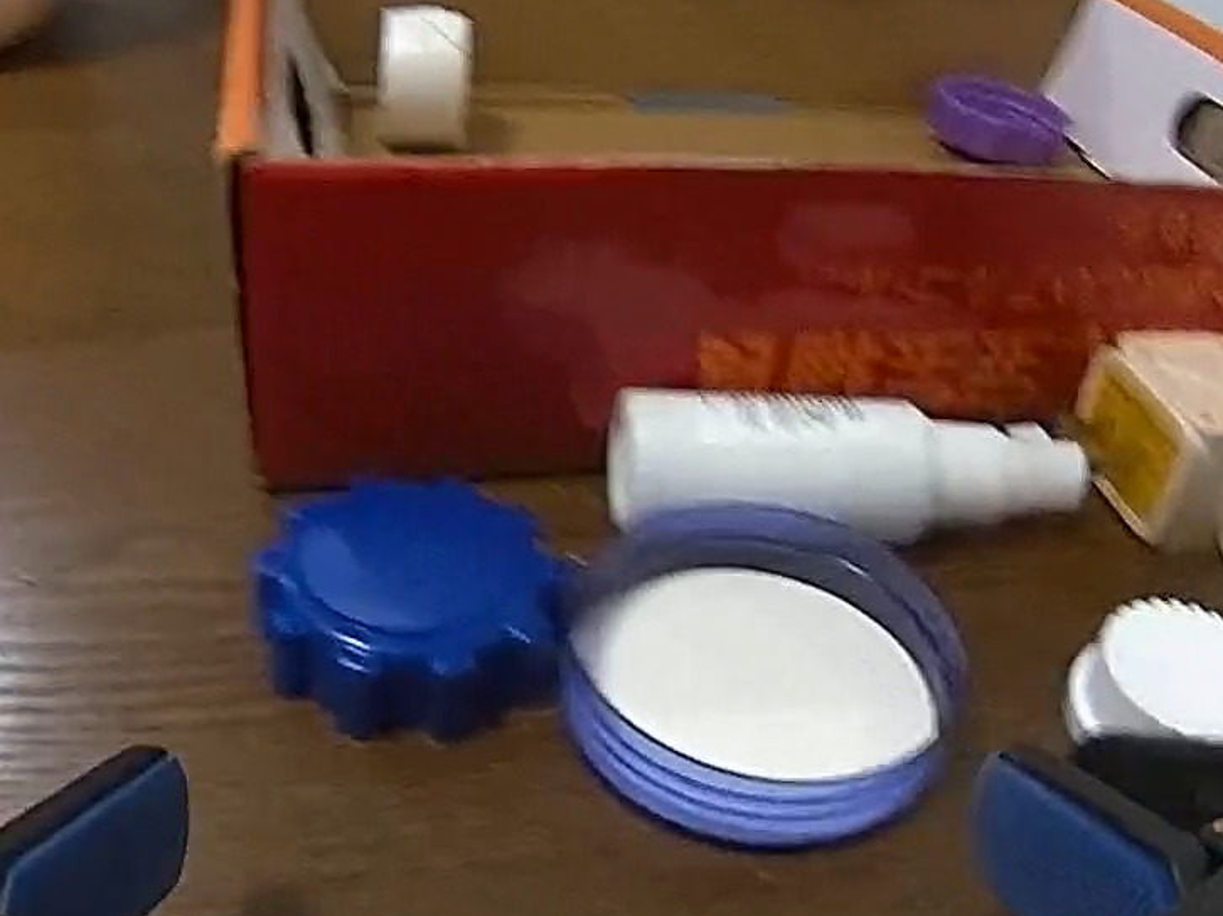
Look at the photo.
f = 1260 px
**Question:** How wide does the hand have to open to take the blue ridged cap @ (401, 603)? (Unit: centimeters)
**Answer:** The span of the blue ridged cap @ (401, 603) from edge to edge is 4.8 cm.

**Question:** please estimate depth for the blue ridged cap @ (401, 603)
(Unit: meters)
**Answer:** The blue ridged cap @ (401, 603) is at a depth of 0.192 m.

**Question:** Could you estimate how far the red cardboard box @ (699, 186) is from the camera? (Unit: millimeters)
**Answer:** The red cardboard box @ (699, 186) lies at roughly 219 mm from the camera.

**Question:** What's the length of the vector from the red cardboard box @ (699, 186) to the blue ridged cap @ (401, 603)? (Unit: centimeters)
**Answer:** The distance of the red cardboard box @ (699, 186) from the blue ridged cap @ (401, 603) is about 9.0 cm.

